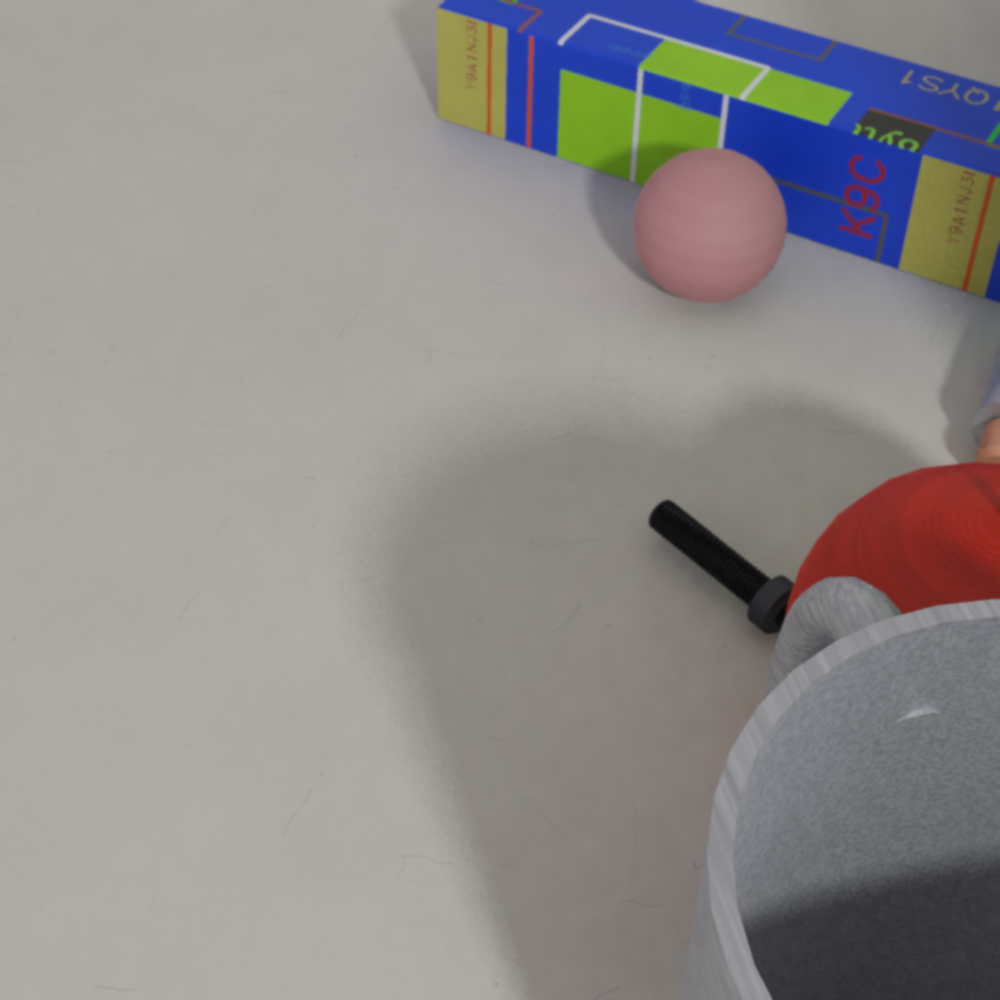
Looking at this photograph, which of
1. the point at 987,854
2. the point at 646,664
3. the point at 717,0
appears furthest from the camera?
the point at 717,0

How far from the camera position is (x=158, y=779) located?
349 mm

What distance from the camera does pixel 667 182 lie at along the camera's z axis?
44.0 cm

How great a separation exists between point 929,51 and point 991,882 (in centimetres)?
35.5

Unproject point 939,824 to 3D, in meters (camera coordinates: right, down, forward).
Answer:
(0.066, 0.049, 0.263)

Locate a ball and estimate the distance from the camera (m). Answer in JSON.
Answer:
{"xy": [709, 225], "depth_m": 0.434}

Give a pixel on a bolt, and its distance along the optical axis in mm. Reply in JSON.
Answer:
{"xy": [725, 566], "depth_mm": 382}

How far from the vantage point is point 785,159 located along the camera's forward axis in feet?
1.541

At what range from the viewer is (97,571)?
390 mm

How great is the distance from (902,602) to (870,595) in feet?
0.176

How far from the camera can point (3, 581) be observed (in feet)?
1.271

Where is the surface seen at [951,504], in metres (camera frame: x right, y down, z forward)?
(0.082, 0.001, 0.315)

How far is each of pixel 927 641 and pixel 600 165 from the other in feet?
0.976

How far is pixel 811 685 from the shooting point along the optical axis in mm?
222

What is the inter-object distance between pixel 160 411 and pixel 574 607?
119mm

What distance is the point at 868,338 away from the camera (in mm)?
452

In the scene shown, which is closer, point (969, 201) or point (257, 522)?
point (257, 522)

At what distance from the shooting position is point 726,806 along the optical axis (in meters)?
0.208

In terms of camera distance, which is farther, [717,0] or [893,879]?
[717,0]
